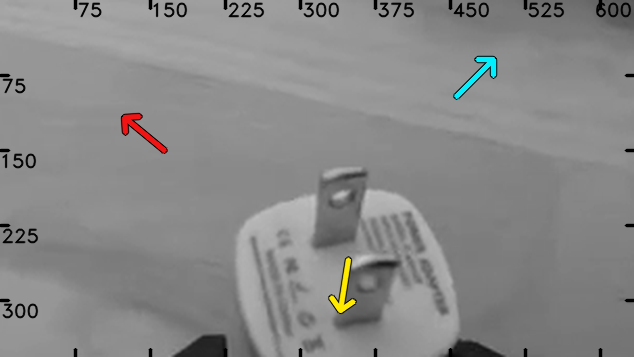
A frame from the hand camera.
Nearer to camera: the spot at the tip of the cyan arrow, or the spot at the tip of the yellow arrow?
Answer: the spot at the tip of the yellow arrow
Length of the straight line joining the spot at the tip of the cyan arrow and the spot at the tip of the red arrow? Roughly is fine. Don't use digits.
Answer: nine centimetres
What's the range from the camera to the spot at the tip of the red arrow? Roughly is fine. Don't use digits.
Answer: fifteen centimetres
